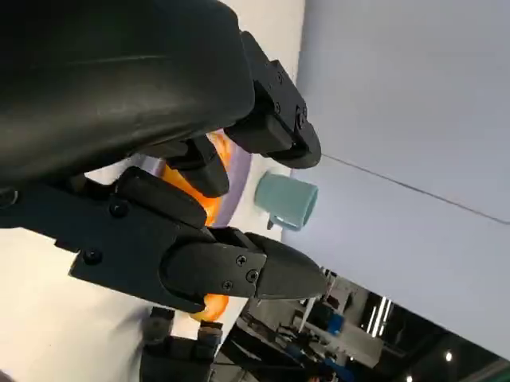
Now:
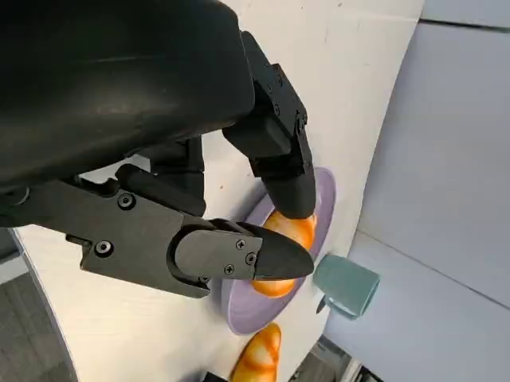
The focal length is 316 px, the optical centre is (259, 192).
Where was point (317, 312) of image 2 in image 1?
[268, 228]
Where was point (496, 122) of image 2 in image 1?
[416, 10]
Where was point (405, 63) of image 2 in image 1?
out of view
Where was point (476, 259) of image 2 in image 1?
[405, 156]
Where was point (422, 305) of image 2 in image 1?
[363, 205]
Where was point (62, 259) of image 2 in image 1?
out of view
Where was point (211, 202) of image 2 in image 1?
hidden
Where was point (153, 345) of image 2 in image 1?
[77, 300]
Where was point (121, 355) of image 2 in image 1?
[37, 317]
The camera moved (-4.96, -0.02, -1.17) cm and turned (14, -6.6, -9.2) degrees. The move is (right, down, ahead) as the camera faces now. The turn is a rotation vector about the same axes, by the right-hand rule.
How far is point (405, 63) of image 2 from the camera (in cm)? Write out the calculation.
Match in image 1: out of view, so can't triangulate
Depth ≈ 48.3 cm
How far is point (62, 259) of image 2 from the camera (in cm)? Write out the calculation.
Match in image 1: out of view, so can't triangulate
Depth ≈ 16.0 cm
